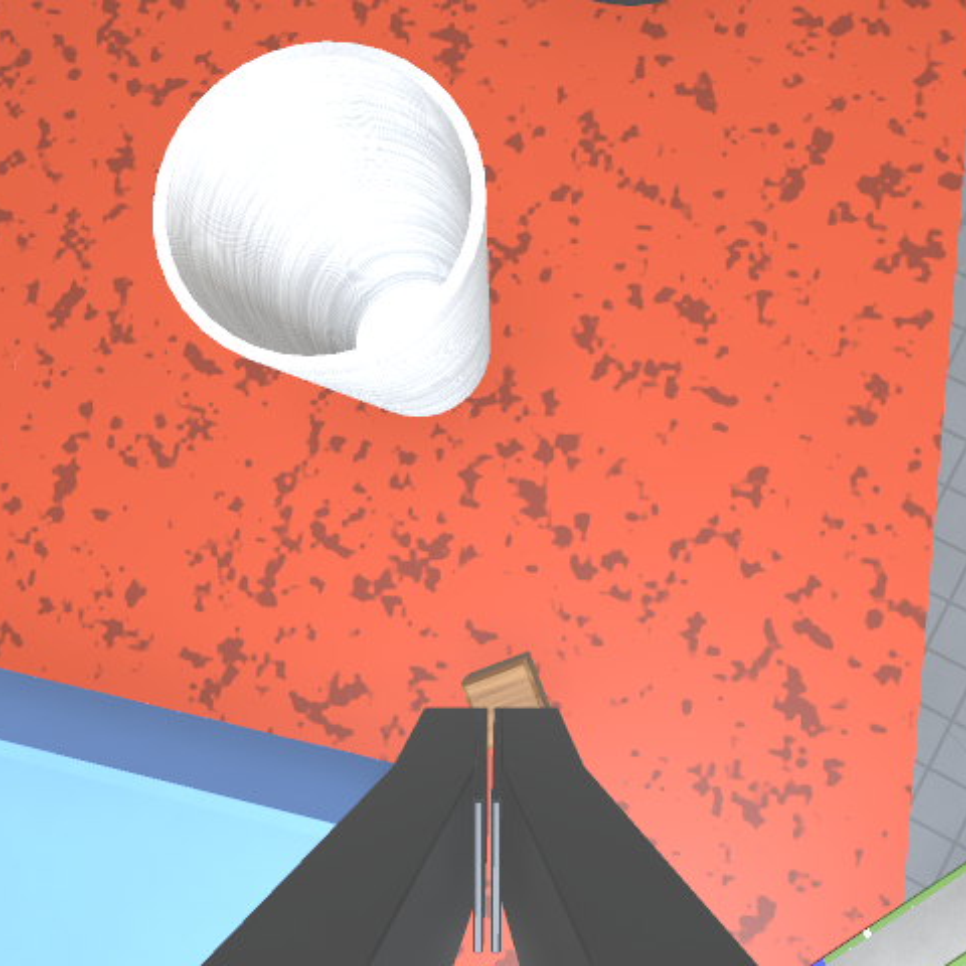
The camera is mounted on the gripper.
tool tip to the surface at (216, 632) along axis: 14.0 centimetres
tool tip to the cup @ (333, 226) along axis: 10.0 centimetres
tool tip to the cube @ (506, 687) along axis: 10.6 centimetres
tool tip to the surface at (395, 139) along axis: 6.5 centimetres
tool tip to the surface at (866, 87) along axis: 14.7 centimetres
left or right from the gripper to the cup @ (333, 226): left
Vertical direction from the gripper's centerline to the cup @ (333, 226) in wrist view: up
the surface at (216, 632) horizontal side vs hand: left
